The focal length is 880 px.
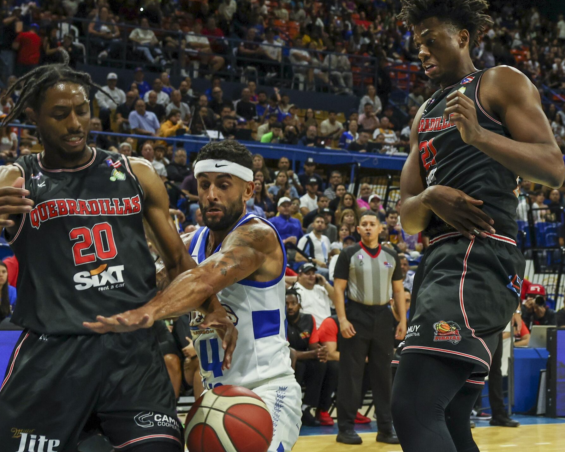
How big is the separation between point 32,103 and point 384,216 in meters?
11.8

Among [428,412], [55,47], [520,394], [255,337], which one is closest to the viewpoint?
[428,412]

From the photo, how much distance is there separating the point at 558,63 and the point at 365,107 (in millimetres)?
9826

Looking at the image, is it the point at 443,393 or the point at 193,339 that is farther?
the point at 193,339

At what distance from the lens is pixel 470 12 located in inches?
133

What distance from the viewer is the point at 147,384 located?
3150 millimetres

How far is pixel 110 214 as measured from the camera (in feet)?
10.6

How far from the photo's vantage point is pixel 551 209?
1664cm

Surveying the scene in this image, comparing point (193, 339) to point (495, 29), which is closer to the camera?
point (193, 339)

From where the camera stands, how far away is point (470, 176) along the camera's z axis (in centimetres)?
325

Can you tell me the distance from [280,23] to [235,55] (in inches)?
128

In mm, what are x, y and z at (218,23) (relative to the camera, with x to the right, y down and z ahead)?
(-1437, -4536, 19935)

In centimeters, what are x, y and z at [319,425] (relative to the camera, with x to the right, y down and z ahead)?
(44, 232, 1027)

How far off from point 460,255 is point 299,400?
40.3 inches

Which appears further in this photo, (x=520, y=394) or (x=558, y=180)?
(x=520, y=394)

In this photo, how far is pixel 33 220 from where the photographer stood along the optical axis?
320 cm

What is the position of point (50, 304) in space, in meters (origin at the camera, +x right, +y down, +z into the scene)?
(-0.83, 0.28, 3.15)

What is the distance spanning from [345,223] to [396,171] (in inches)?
216

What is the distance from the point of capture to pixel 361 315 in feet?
30.2

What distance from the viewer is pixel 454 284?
3115 mm

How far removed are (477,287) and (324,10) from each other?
21315mm

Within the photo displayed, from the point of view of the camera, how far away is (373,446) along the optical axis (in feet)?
29.2

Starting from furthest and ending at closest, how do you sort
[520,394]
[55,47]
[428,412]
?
[55,47] > [520,394] > [428,412]
